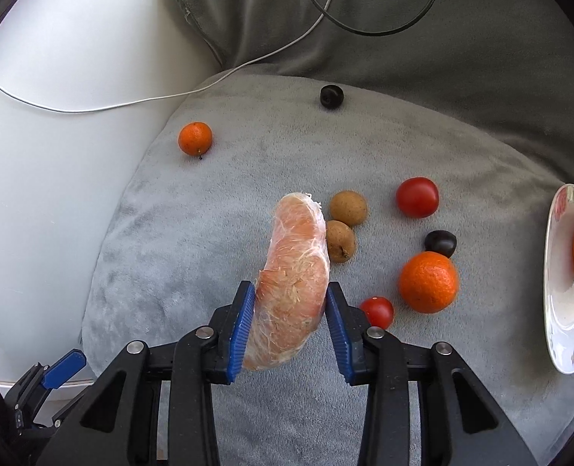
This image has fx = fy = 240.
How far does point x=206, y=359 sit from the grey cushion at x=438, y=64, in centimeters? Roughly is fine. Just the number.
29
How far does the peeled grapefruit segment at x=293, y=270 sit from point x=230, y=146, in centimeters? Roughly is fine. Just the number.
17
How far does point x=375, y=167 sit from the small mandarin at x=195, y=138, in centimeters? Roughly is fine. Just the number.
18
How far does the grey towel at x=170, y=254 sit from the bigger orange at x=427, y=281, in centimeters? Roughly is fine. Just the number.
22
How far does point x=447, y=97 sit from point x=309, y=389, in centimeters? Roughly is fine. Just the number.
31
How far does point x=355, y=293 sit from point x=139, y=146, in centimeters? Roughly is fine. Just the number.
31
